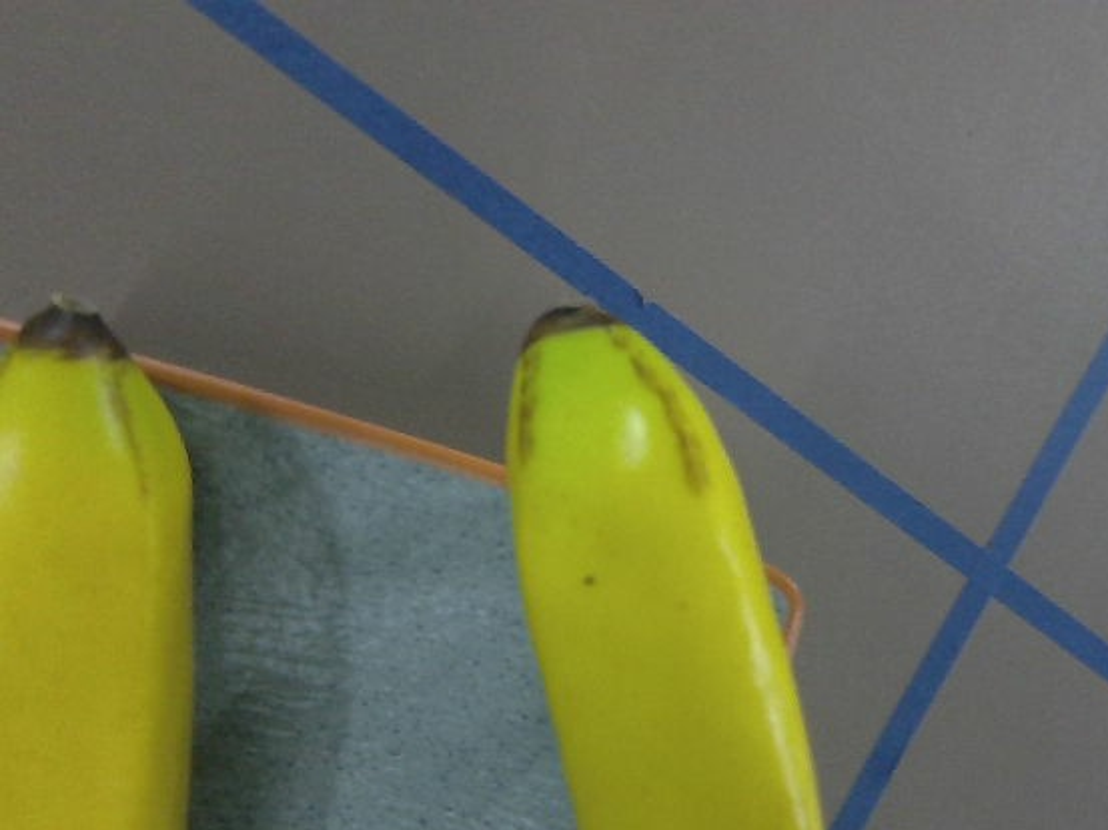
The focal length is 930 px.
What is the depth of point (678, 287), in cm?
25.1
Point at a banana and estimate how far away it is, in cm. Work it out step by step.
Pixel: (666, 670)
Endpoints: (542, 665), (776, 619)
Span in pixels = sqrt((776 - 542)^2 + (665 - 619)^2) = 238 px
True span ≈ 4.1 cm
Depth = focal length * true span / span in pixels = 930 * 4.1 / 238 = 16.0 cm
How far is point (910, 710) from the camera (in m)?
0.277
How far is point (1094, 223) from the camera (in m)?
0.286
